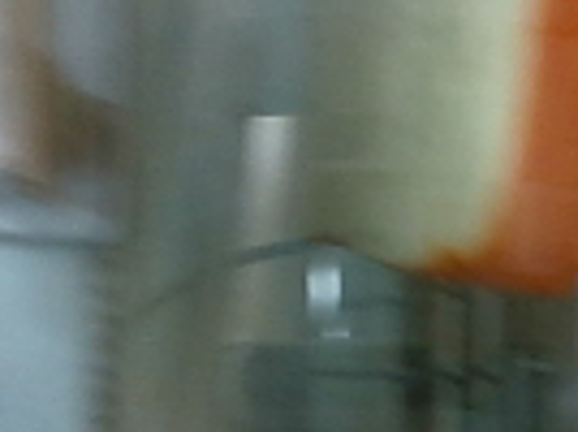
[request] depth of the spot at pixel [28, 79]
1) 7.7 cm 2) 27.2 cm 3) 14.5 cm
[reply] 3
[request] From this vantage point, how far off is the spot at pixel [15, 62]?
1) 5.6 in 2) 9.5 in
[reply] 1
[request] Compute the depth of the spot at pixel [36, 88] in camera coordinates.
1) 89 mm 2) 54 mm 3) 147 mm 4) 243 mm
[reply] 3
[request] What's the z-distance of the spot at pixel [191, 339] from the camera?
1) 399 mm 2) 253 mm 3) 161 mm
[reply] 1
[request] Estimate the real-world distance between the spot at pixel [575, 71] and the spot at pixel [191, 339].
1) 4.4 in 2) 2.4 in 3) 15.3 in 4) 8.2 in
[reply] 4
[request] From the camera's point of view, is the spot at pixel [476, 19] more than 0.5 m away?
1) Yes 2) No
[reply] 2
